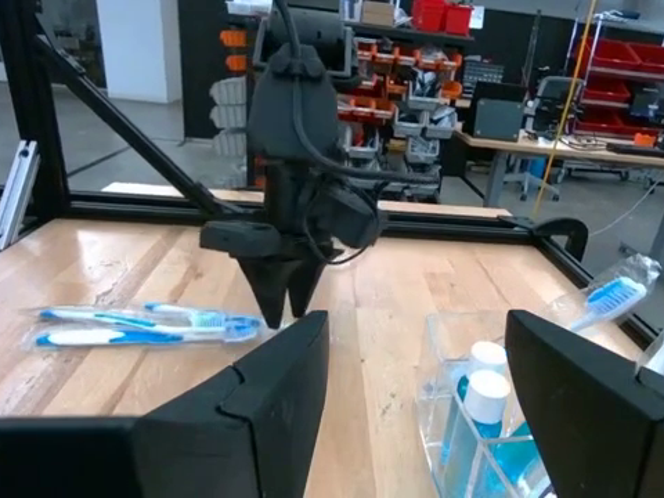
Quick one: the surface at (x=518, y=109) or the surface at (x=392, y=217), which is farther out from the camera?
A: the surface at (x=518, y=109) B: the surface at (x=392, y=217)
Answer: A
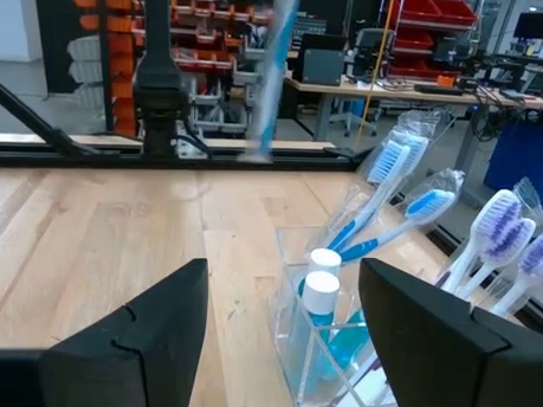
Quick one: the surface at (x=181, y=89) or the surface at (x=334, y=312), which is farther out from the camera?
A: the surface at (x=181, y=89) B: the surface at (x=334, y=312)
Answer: A
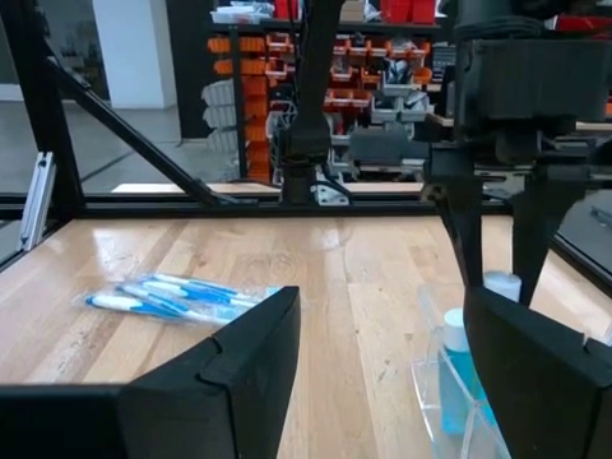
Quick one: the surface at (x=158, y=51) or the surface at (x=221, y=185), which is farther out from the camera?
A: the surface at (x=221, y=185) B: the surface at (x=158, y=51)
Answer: B
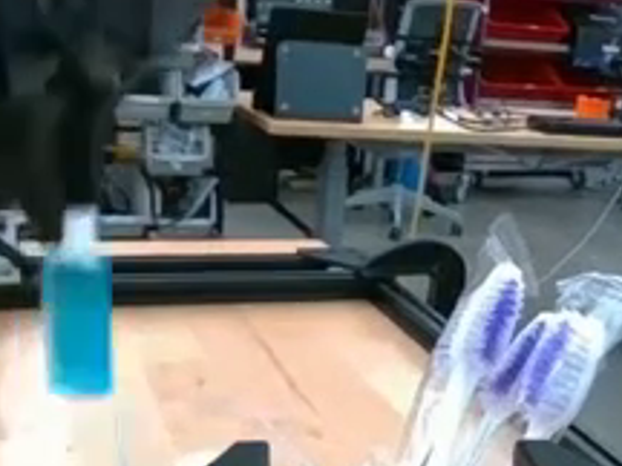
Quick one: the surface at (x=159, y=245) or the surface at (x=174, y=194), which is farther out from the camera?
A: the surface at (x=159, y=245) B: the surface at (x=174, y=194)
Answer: B
